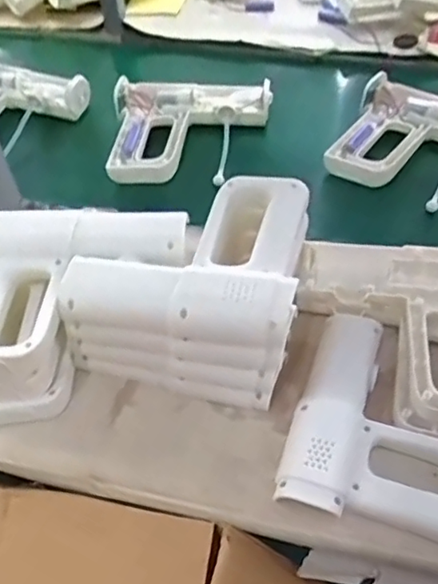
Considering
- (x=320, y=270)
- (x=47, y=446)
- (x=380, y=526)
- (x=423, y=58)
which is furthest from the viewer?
(x=423, y=58)

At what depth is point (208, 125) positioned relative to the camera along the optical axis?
87.5 cm

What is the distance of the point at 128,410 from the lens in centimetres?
57.4

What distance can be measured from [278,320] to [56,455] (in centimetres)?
24.7

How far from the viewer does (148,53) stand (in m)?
1.063

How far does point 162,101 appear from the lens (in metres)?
0.897

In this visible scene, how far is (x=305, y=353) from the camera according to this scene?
603 millimetres

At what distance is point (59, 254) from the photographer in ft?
1.856

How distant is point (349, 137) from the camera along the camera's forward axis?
80.2 cm

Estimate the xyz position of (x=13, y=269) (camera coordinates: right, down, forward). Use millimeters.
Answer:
(-191, -19, 559)

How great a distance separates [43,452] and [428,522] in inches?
13.94

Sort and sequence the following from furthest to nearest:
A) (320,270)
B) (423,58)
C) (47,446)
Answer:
(423,58) > (320,270) > (47,446)

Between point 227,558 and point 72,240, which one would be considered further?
point 72,240

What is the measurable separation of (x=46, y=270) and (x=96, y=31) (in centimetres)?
65.4

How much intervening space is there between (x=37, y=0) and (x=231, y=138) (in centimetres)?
47.7

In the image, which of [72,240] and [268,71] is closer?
[72,240]

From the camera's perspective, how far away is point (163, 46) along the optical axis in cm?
104.5

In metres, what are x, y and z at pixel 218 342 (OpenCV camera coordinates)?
(0.000, 0.045, 0.515)

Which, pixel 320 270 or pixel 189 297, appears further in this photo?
pixel 320 270

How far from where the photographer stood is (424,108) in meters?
0.833

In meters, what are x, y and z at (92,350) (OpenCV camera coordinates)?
(-0.123, 0.058, 0.569)

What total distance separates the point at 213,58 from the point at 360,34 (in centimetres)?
23.4

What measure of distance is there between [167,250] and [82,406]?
17.8cm
